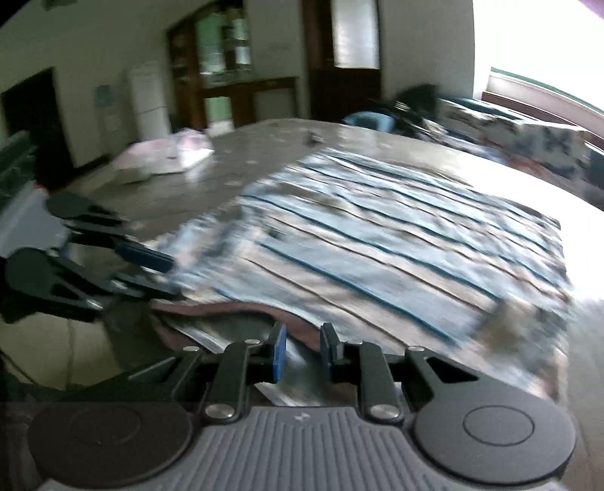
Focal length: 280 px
Question: Need the closer of point (297, 66) and point (173, 42) to the camera.
Answer: point (297, 66)

Question: Need the closer of point (301, 322) and point (282, 21) to the camera.
Answer: point (301, 322)

Question: Need the closer of point (291, 57) and point (308, 232) to the camera.
Answer: point (308, 232)

Question: How long would a straight line from point (173, 42) to point (308, 232) be in m? Leave out the unit.
Answer: 5.28

Question: Range to point (131, 91) in m? Leave out the unit.
Answer: 3.12

